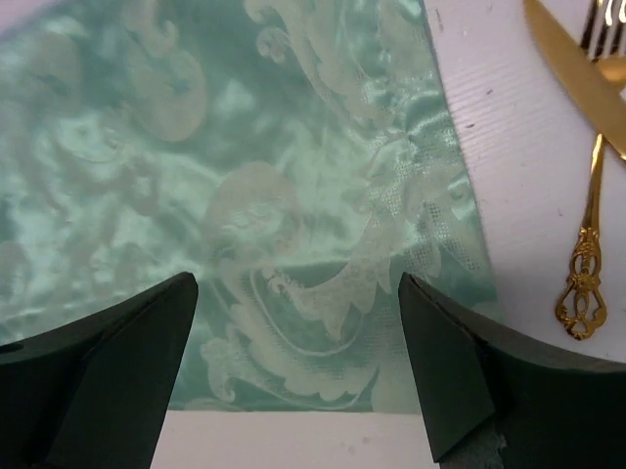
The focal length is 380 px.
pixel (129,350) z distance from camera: 0.097 meters.
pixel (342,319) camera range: 0.278 meters.
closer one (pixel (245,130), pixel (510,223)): Pixel (510,223).
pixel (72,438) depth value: 0.075 meters.
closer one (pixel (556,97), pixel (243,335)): Pixel (556,97).
